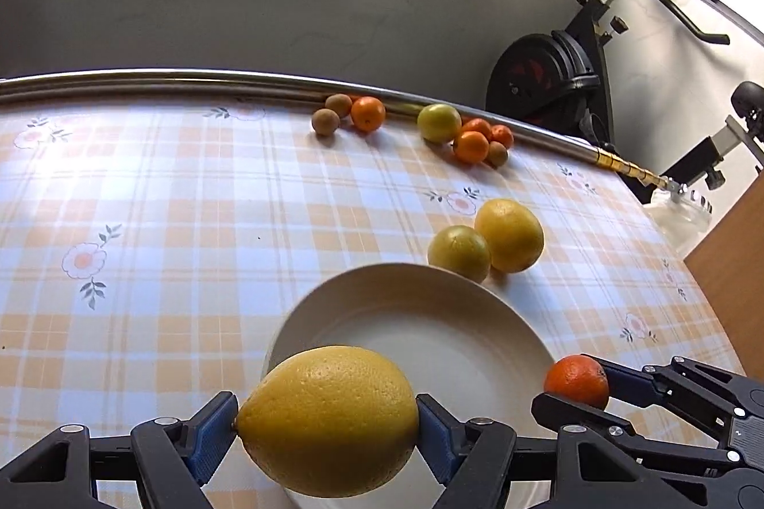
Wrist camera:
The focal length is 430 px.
Which way across the photo must the cream plate at (x=462, y=347) be dragged so that it reaches the yellow lemon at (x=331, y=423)? Answer right or left.
=> Left
Quick check: is the yellow lemon less than 4.4 inches wide?
=> Yes
With respect to the camera, is the yellow lemon moved farther or closer when it's brought to the cream plate at (x=462, y=347)?
=> Farther
